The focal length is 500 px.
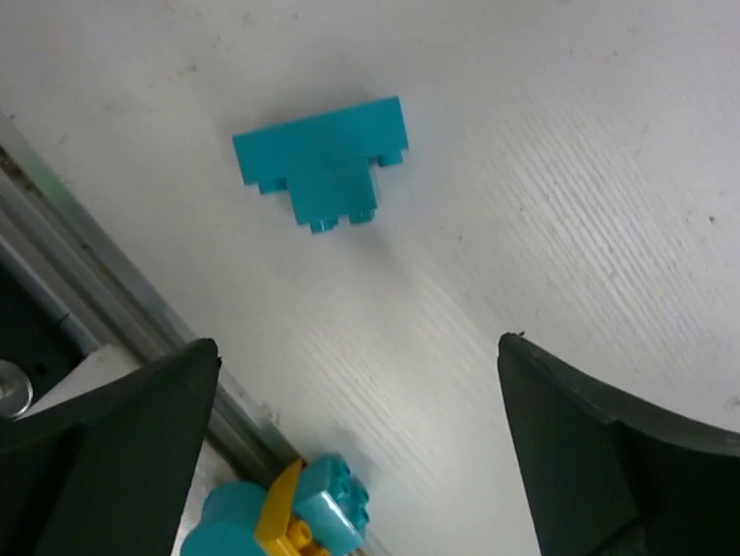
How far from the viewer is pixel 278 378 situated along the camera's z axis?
0.236 m

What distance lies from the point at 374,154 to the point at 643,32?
0.118 meters

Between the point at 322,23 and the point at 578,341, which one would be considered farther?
the point at 578,341

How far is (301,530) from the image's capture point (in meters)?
0.209

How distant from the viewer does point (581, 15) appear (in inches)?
7.60

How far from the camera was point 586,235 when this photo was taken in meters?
0.212

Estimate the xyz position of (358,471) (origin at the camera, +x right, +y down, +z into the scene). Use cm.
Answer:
(-0.6, 9.6, 24.5)

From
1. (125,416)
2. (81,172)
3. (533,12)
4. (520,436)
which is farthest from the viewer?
(81,172)

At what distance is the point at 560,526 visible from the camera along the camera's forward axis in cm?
9.9

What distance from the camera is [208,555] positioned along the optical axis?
0.217 metres

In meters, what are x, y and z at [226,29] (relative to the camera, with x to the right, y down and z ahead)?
(-0.058, -0.101, 0.202)

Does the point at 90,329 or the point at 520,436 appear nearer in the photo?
the point at 520,436

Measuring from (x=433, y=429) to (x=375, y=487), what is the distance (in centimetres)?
4.3

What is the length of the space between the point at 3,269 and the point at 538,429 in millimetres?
240

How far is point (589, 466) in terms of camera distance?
84 millimetres

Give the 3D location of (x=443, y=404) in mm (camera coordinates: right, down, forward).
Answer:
(35, 60, 234)

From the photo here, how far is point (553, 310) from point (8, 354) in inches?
10.01

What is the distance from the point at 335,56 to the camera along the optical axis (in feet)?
0.663

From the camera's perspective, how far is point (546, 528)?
107 mm

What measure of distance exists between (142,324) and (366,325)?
10.6cm

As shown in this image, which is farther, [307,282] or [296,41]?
[307,282]

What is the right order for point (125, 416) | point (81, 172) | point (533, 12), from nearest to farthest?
point (125, 416) → point (533, 12) → point (81, 172)

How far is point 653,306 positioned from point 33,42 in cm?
28.8
